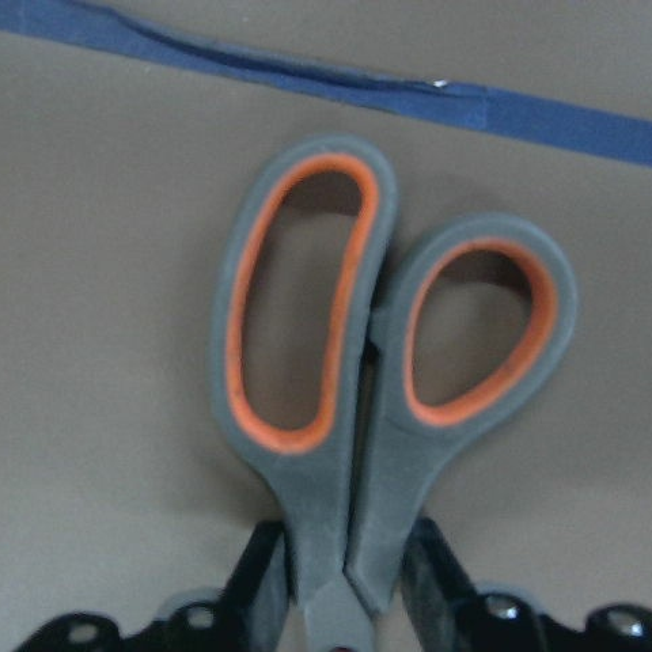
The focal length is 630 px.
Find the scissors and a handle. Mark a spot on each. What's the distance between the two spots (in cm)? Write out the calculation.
Scissors: at (344, 550), depth ≈ 14.2 cm
Handle: at (306, 462), depth ≈ 13.8 cm
Offset across the image ≈ 2.3 cm
Depth offset = 14.2 - 13.8 = 0.4 cm
Straight-line distance = sqrt(offset across the image^2 + depth offset^2) = sqrt(2.3^2 + 0.4^2) = 2.3 cm
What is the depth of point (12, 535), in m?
0.15
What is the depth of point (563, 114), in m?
0.14
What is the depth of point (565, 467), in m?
0.15
